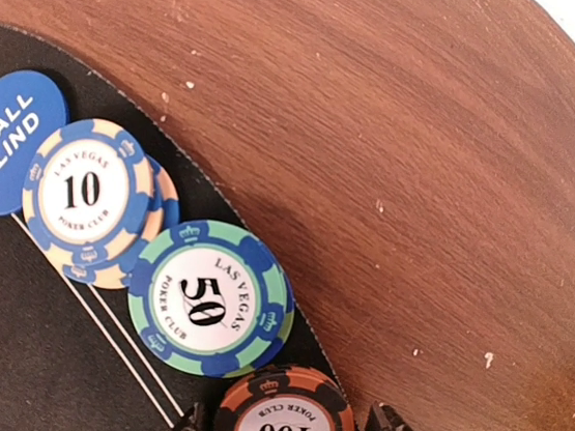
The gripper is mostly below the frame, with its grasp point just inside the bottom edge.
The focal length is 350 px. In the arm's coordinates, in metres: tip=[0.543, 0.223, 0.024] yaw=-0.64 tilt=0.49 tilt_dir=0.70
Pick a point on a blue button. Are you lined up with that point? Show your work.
Blue button: at (13, 115)
Spot straight below the gripper: (290, 425)
Offset right in the picture ≈ -0.087 m
Offset up in the picture ≈ 0.094 m
Picture right, in the arm's axes = (cos(yaw), sin(yaw)) = (cos(-0.64), sin(-0.64)) = (0.802, -0.597)
Picture up, in the arm's axes = (-sin(yaw), cos(yaw)) = (0.597, 0.802)
Move = offset right × picture right + offset up × picture up = -0.087 × (0.802, -0.597) + 0.094 × (0.597, 0.802) = (-0.014, 0.127) m
Target = tip + move = (0.543, 0.223) + (-0.014, 0.127) = (0.529, 0.350) m
Length of the move = √((-0.014)² + 0.127²) = 0.128 m
Lined up (within 0.02 m)? 0.128 ≥ 0.02, so no
